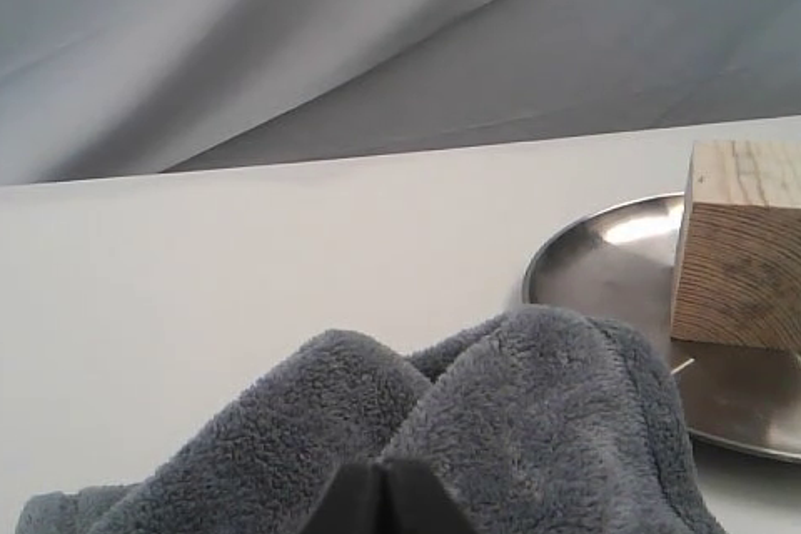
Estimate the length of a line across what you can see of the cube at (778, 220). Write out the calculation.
Real span ≈ 10.4 cm
Endpoints: (763, 347), (788, 145)
Apparent span = √((788 − 763)² + (347 − 145)²) = 204 px
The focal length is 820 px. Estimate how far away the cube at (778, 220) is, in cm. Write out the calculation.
Distance = focal length × real span ÷ apparent span = 820 × 10.4 ÷ 204 = 41.8 cm
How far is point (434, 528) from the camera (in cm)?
9.3
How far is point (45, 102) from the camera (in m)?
0.959
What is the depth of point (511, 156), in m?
0.662
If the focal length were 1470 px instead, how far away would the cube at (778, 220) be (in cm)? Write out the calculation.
Distance = focal length × real span ÷ apparent span = 1470 × 10.4 ÷ 204 = 74.9 cm
